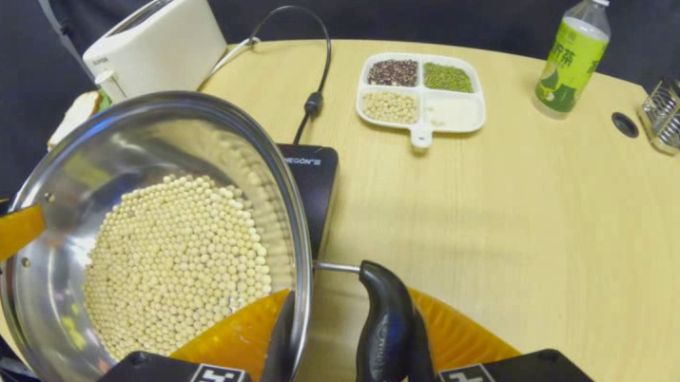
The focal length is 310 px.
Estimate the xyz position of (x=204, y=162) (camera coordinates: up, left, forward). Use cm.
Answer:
(2.4, 10.3, 21.5)

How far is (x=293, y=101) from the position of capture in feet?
1.284

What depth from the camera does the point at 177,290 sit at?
181 mm

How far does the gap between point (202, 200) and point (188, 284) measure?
0.074 meters

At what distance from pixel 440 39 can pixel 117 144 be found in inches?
22.67

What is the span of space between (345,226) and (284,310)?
0.594ft

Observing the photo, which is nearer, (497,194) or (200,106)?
(200,106)

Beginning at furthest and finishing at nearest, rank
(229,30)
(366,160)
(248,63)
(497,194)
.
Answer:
(229,30) → (248,63) → (366,160) → (497,194)

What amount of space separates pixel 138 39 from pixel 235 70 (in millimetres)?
201

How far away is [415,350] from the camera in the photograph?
0.089m

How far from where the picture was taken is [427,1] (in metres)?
0.443

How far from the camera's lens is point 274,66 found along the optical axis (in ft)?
1.463

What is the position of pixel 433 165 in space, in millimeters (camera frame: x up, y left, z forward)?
(30, -100, 319)

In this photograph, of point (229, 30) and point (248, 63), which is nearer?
point (248, 63)

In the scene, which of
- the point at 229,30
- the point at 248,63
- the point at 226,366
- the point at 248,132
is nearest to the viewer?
the point at 226,366

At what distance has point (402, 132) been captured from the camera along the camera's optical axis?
34.8 centimetres

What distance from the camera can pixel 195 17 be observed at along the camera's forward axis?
0.365 m

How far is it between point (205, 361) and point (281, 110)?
35.8 cm

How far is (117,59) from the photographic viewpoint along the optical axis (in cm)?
26.6

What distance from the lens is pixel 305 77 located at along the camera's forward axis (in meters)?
0.420

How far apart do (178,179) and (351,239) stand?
0.166 metres

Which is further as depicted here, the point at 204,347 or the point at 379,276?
the point at 379,276

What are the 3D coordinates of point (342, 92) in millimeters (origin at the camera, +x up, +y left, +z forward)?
(150, -4, 395)
